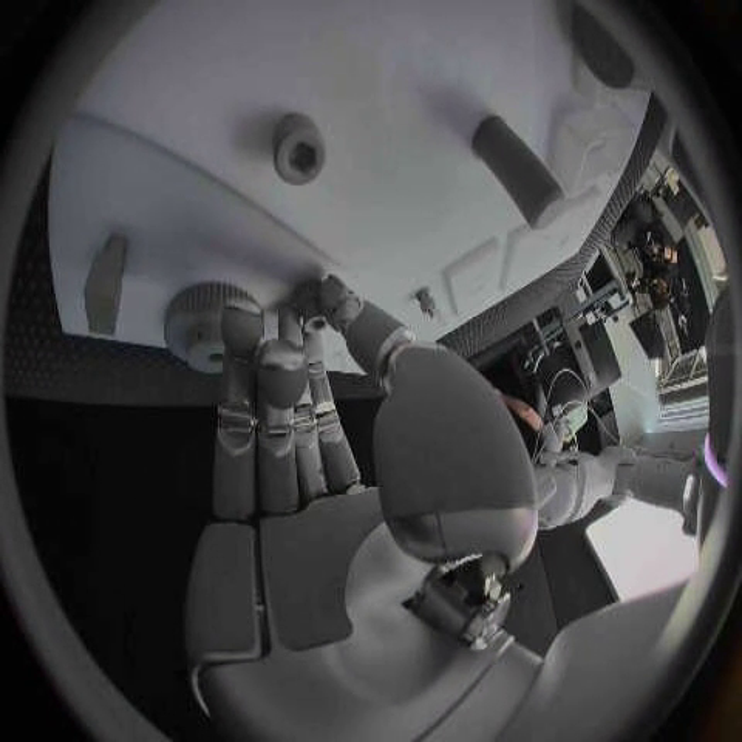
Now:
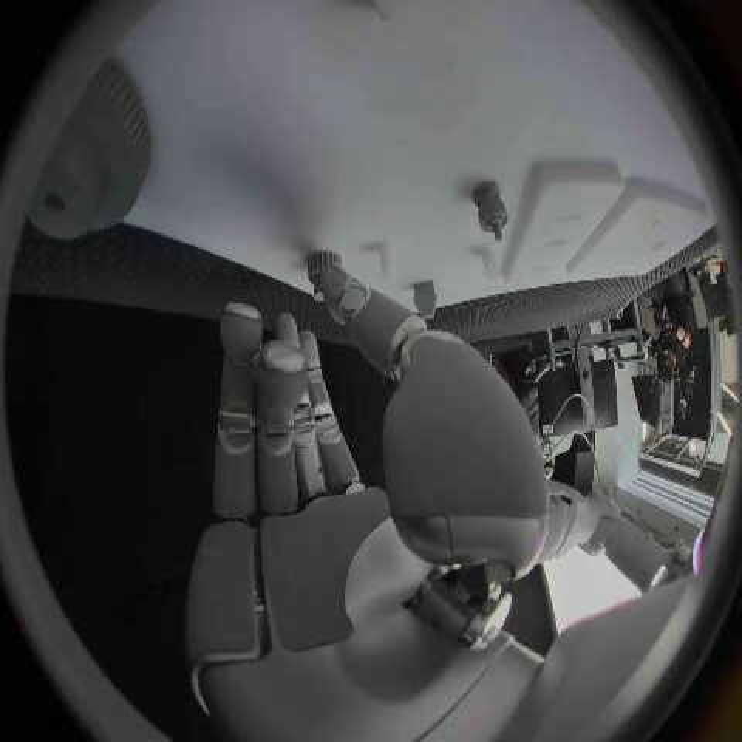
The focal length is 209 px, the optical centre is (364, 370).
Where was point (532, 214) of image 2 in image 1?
[452, 288]
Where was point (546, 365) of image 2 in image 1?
[540, 353]
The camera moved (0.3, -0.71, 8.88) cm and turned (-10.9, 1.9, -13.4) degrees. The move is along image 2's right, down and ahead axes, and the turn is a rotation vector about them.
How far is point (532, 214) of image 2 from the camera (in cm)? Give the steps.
Match in image 1: (452, 288)
Lens distortion: too large to triangulate
Estimated depth ≈ 7.5 cm
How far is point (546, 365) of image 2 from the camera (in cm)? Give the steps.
Match in image 1: (540, 353)
Lens distortion: too large to triangulate
Estimated depth ≈ 87.9 cm
